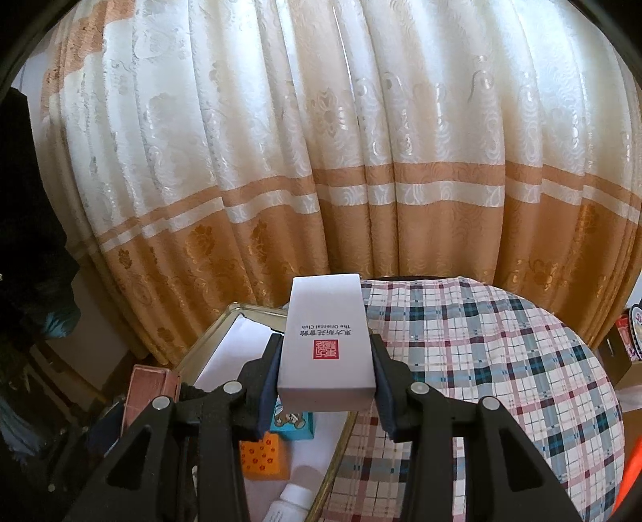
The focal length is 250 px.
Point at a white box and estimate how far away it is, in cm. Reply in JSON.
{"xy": [326, 345], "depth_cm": 10.6}
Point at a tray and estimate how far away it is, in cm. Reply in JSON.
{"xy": [209, 341], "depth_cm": 28.5}
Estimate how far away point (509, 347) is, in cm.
23.8
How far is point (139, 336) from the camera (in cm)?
88.6
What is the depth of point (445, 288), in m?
0.347
